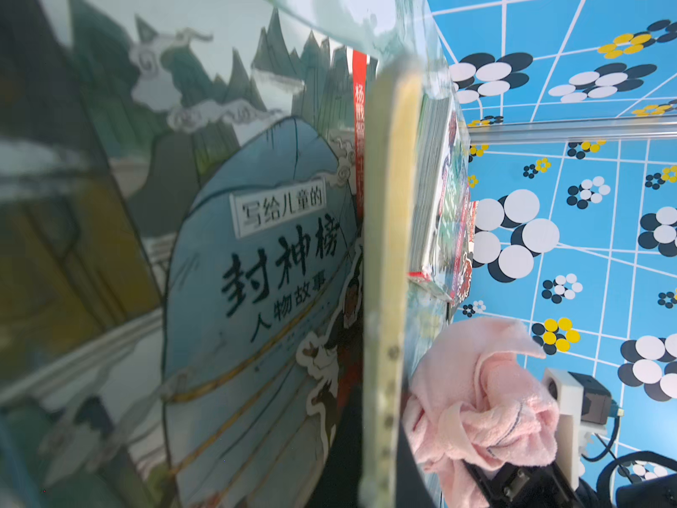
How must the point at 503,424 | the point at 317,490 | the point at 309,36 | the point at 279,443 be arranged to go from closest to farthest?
the point at 317,490 → the point at 309,36 → the point at 279,443 → the point at 503,424

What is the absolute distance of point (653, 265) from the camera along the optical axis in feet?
1.792

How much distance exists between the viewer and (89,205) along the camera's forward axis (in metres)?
0.066

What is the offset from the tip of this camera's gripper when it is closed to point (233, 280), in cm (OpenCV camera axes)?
(-4.5, -3.7, 0.5)

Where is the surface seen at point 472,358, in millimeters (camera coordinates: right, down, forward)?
(135, 97, 279)

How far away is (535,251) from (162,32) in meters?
0.786

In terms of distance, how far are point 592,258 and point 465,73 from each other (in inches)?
19.32

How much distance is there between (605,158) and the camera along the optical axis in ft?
1.884

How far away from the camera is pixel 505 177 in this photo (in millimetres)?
678

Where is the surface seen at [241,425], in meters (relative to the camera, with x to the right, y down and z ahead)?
(-0.036, 0.061, 0.116)

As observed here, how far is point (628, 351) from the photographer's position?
57.7 centimetres

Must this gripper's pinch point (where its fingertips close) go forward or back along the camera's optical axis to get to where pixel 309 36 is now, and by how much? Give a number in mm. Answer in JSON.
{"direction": "forward", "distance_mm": 20}

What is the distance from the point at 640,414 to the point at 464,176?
65.6cm

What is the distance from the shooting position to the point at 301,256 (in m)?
0.134

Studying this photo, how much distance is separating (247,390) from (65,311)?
66 millimetres

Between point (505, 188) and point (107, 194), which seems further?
point (505, 188)

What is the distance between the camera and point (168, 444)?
9.2cm

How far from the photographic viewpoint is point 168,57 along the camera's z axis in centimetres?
7.3

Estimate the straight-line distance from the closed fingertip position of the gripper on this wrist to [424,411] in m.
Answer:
0.232

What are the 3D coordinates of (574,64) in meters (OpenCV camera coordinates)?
(0.365, -0.275, 0.394)

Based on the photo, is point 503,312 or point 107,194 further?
point 503,312

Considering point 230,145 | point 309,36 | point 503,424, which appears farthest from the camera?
point 503,424

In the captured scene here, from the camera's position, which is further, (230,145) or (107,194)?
(230,145)

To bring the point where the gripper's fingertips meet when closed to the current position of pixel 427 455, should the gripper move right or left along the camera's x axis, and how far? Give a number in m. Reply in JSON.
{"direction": "right", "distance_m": 0.080}

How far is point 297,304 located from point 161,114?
87 millimetres

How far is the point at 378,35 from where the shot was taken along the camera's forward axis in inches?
6.96

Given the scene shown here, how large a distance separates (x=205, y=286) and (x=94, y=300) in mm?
27
